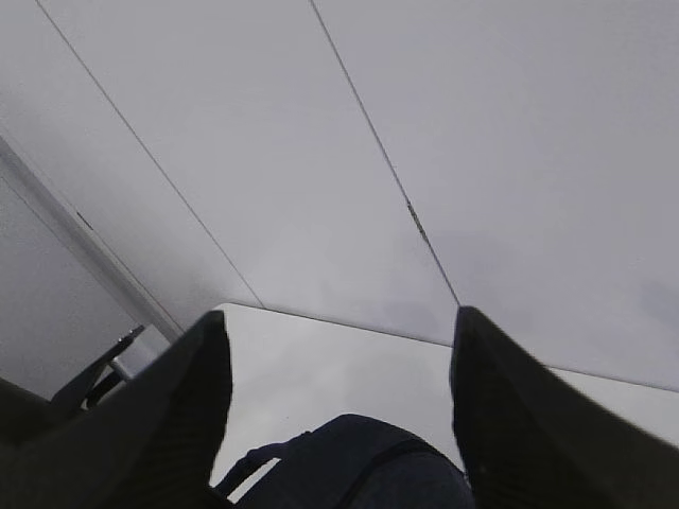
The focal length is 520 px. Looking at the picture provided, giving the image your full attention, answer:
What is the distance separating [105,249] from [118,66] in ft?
1.993

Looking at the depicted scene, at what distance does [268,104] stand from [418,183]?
0.528 feet

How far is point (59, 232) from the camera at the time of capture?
107.4 cm

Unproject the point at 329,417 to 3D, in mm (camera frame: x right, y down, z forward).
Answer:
(-14, 214, 613)

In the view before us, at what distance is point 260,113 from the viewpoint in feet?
1.659

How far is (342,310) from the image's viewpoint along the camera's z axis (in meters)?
0.701

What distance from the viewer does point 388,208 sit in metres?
0.492

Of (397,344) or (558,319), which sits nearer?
(558,319)

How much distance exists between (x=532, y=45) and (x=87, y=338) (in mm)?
1109

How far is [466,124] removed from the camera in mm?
378

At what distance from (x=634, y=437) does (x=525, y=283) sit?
40.2cm

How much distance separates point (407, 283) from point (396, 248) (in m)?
0.054

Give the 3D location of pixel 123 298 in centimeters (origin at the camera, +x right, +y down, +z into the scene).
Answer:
(-48.3, 14.0, 116.0)

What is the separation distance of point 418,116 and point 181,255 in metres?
0.615

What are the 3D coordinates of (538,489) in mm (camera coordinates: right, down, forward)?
(27, 35, 73)

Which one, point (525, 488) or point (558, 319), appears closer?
point (525, 488)

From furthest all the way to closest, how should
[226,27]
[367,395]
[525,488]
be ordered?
1. [367,395]
2. [226,27]
3. [525,488]

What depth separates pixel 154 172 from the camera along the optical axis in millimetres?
733

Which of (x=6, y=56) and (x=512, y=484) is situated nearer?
(x=512, y=484)

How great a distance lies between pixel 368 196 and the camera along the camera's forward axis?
1.634ft

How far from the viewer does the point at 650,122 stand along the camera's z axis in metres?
0.304

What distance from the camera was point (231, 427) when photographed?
2.219 ft

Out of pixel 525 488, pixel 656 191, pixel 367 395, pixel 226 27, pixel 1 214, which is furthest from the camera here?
pixel 1 214
